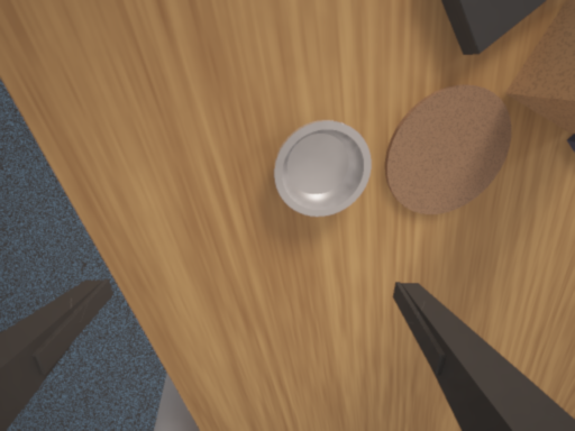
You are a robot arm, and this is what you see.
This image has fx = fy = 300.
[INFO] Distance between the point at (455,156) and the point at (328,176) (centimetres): 9.2 cm
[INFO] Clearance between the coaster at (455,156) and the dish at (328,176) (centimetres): 2.0 cm
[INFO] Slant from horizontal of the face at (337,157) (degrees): 0°
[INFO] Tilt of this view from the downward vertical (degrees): 28°
